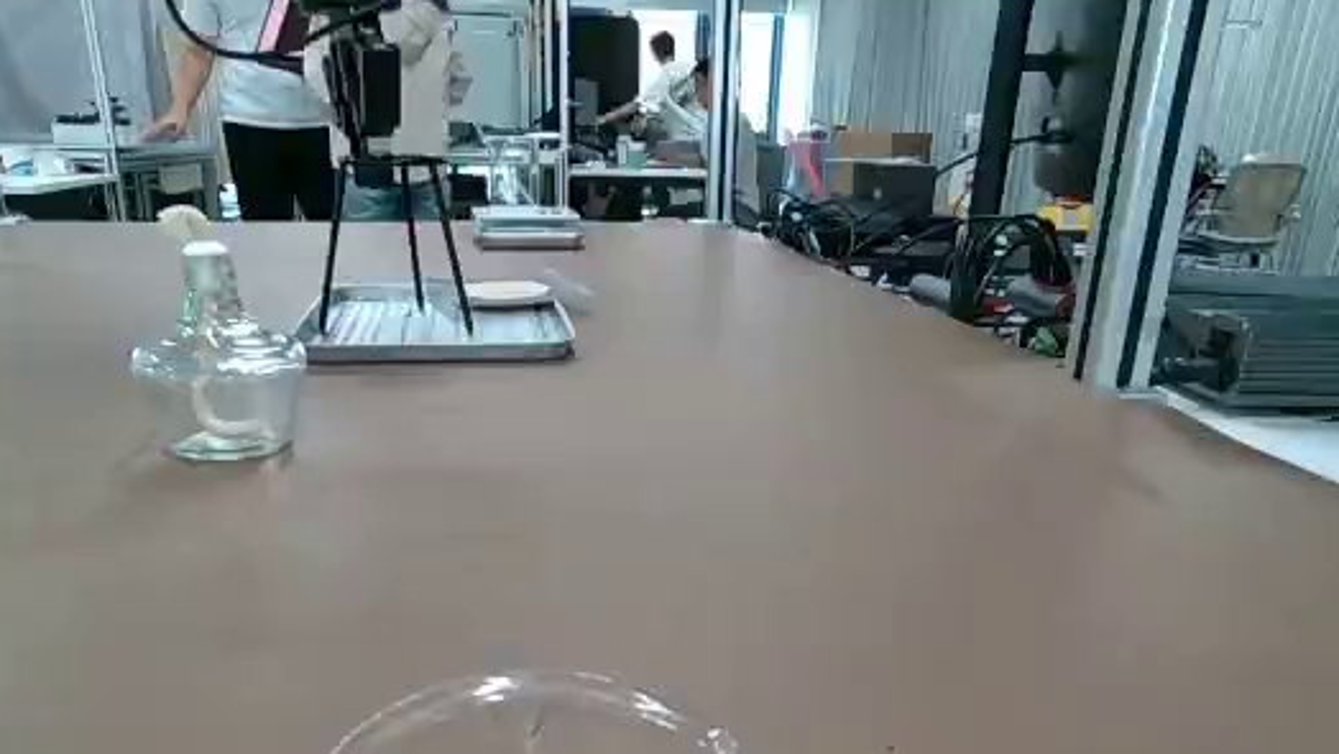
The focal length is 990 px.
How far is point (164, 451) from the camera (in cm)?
48.7
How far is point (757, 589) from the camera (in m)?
0.36
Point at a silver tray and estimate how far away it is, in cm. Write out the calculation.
Location: (376, 323)
Edge pixels: (300, 323), (568, 318)
Size in pixels = sqrt((568 - 300)^2 + (323 - 318)^2) = 268 px
Physical size ≈ 20.0 cm
Distance from the camera = focal length * physical size / size in pixels = 990 * 20.0 / 268 = 73.9 cm
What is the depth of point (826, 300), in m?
0.97
